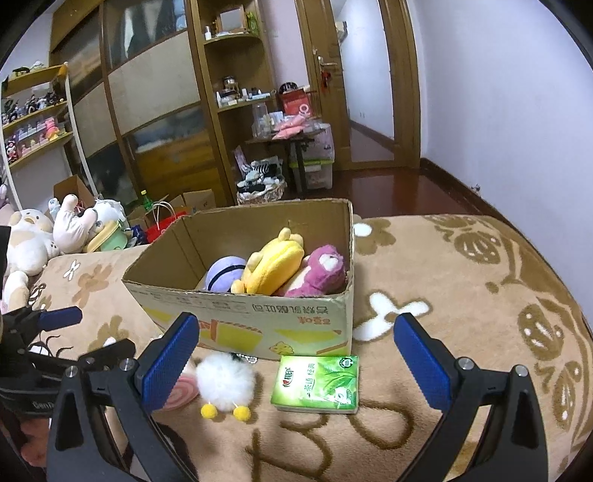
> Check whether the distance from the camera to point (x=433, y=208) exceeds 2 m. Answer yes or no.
No
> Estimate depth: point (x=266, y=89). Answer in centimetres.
123.1 cm
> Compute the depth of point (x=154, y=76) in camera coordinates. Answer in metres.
0.909 m
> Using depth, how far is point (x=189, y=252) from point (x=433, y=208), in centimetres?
145.6 cm
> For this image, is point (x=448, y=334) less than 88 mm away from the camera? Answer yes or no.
No
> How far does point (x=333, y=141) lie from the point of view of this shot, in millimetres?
1758 mm
